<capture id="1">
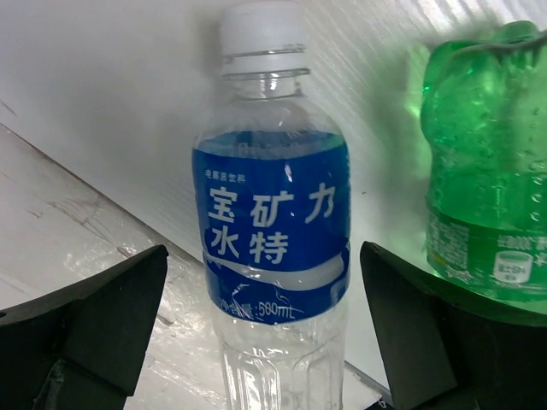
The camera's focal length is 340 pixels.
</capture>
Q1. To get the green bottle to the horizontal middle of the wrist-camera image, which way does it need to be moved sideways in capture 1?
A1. left

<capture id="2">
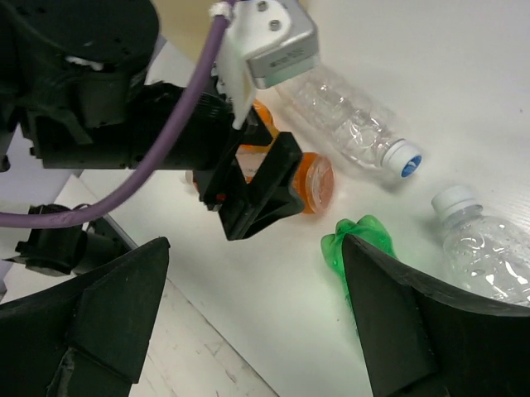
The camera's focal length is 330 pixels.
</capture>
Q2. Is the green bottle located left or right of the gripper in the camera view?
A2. right

